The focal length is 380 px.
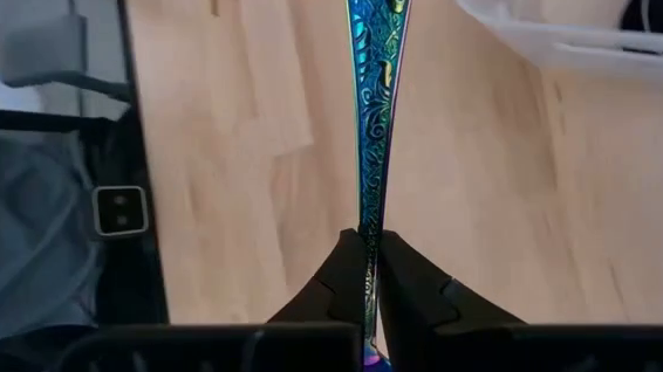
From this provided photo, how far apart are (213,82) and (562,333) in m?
0.322

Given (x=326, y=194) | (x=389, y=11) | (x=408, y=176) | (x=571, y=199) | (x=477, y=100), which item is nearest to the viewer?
(x=389, y=11)

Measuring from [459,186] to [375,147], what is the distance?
12.6 cm

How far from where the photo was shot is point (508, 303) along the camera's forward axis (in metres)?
0.199

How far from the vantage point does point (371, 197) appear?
105 millimetres

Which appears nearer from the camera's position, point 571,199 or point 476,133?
point 571,199

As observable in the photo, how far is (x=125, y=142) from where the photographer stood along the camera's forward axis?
39.0 cm

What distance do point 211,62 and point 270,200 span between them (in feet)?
0.428

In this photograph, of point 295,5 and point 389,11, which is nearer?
point 389,11

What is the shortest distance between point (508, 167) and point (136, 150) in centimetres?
34.3

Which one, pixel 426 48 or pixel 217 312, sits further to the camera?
pixel 217 312

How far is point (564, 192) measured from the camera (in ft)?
0.602

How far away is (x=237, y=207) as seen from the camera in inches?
12.06

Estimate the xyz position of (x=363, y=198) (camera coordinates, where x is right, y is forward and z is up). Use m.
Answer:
(0.009, 0.106, -0.003)

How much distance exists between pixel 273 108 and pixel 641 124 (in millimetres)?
219

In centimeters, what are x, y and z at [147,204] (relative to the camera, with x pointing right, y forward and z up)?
(-17.8, 37.0, -1.7)

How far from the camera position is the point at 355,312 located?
0.062 metres

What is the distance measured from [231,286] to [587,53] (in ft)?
0.924

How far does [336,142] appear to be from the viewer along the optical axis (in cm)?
25.4

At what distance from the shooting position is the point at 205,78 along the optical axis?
323 mm

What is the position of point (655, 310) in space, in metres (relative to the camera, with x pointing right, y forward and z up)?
(0.145, 0.166, -0.056)

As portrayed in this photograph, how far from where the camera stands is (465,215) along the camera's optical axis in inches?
8.26

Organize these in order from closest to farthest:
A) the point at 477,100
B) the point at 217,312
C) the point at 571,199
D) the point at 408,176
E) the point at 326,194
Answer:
the point at 571,199 < the point at 477,100 < the point at 408,176 < the point at 326,194 < the point at 217,312
